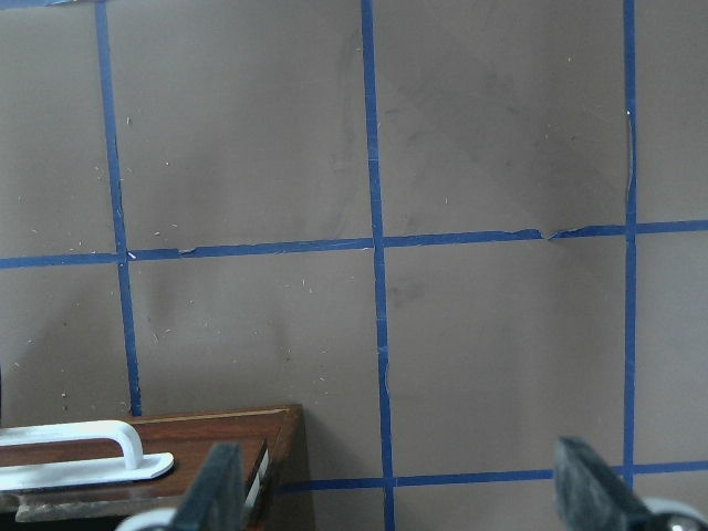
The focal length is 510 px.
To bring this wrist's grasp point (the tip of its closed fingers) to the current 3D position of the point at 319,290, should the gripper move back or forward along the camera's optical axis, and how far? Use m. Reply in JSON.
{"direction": "forward", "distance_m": 0.331}

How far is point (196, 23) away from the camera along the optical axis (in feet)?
1.531

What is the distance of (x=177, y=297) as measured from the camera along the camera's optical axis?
493 mm

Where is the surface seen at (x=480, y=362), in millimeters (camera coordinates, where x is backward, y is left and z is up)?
(-497, -121, -92)

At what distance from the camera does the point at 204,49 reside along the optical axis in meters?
0.469

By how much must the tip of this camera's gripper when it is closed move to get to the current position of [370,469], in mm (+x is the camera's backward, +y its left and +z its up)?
(-348, -2, -143)

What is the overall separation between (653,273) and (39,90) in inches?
23.67

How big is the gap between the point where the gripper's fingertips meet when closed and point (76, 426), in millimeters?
314

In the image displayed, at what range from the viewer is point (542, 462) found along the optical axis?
507mm

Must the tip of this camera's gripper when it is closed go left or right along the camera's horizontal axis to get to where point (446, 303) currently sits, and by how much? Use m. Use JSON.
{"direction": "right", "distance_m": 0.075}

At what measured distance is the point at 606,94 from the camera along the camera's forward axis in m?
0.470

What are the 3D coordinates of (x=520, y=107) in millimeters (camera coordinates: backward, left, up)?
(-472, -152, 147)

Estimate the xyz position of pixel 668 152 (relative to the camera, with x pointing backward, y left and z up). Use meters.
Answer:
(-0.476, -0.291, 0.107)

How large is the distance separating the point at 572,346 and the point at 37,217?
526mm

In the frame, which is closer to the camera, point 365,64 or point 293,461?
point 365,64

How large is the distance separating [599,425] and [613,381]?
46mm

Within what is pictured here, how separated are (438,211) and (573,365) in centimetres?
19.9

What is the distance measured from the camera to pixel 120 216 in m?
0.486

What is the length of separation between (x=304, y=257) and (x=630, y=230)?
30.8 cm

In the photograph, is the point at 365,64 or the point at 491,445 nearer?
the point at 365,64

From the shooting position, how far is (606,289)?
489 mm

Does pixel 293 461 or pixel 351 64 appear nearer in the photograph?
pixel 351 64

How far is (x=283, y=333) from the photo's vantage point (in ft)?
1.627

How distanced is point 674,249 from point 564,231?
106 mm

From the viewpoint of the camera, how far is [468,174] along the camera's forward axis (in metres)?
0.479
